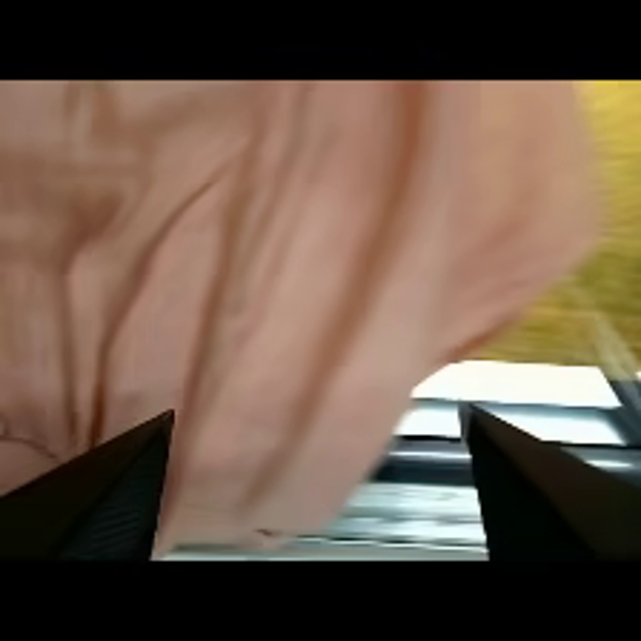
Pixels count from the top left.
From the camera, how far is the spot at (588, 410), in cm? 24.5 centimetres
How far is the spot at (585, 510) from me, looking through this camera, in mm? 82 millimetres
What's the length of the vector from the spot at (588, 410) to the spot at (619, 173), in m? 0.086 metres
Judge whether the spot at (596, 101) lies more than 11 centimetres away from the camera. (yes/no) yes
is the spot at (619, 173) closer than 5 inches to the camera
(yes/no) no
